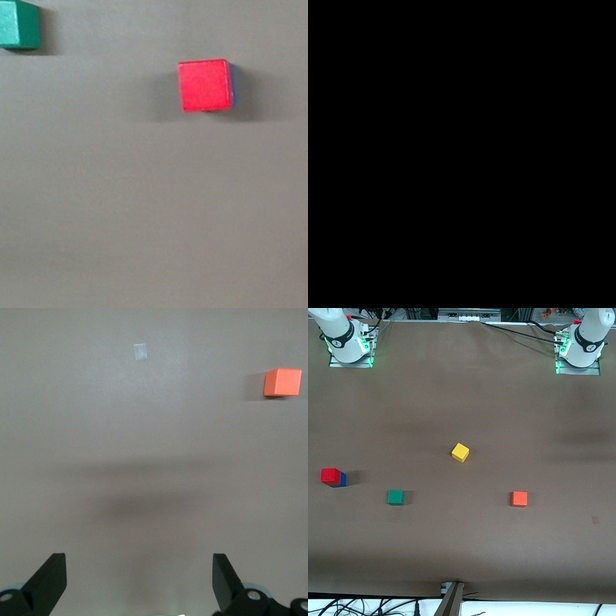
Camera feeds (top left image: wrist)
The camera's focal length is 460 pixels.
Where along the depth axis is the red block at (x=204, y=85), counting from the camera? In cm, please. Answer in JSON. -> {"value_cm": 46.1}
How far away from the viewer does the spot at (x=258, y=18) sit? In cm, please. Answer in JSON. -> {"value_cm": 53.1}
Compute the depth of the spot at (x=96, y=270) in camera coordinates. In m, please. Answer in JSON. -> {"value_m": 0.627}
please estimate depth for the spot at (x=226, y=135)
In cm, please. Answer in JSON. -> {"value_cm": 56.0}
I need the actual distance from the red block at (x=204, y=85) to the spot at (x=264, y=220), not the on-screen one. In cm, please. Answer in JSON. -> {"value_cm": 20.5}
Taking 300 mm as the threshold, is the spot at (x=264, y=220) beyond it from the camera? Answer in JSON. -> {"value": true}
